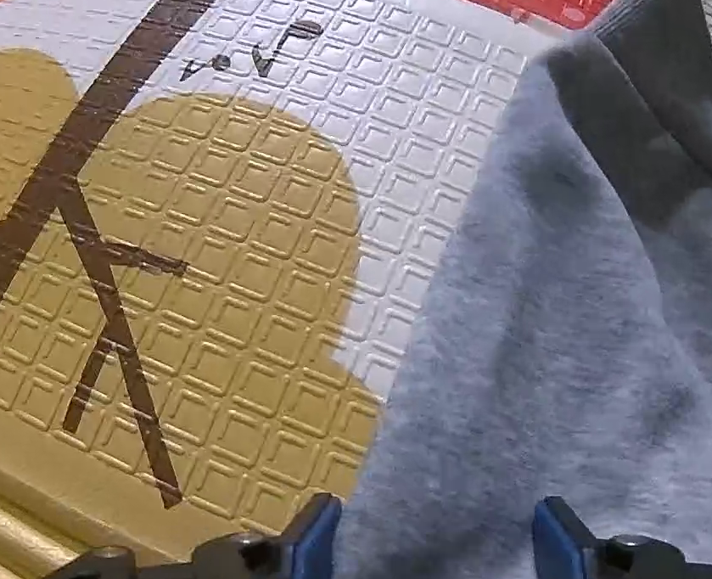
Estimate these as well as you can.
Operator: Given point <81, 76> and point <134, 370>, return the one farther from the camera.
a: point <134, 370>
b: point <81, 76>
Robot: b
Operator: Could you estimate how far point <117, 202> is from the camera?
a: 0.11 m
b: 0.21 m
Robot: b
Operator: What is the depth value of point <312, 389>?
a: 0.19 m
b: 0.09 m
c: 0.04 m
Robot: a
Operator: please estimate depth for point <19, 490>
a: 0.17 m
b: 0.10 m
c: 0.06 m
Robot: a
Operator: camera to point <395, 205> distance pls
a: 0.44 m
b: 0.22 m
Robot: b
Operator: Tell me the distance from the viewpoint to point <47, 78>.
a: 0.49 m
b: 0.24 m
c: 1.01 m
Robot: b
